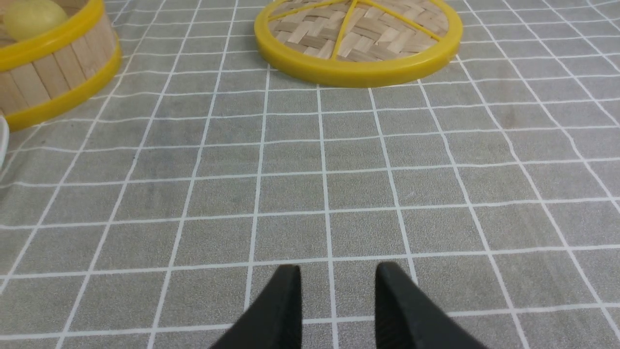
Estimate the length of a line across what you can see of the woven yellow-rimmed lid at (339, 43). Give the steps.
Actual size ≈ 20.3 cm
Edges: (257, 43), (458, 43)
Size in pixels = 458 - 257 = 201 px
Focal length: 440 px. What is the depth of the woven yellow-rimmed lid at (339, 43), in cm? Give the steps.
Depth = focal length * actual size / size in pixels = 440 * 20.3 / 201 = 44.4 cm
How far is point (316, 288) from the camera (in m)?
0.26
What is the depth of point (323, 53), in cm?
42.8
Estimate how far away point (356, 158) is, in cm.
34.1
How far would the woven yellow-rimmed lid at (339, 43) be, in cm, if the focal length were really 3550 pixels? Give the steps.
Depth = focal length * actual size / size in pixels = 3550 * 20.3 / 201 = 358.5 cm
